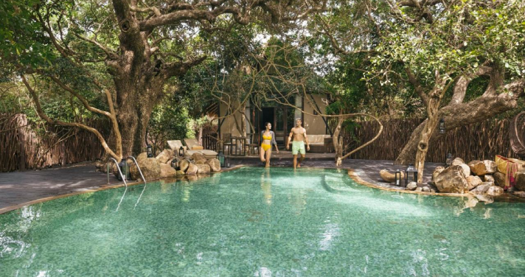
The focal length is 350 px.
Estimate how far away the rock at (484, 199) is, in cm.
646.1
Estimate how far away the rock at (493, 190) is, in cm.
688.3
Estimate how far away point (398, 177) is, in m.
7.67
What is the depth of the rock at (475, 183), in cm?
712.5
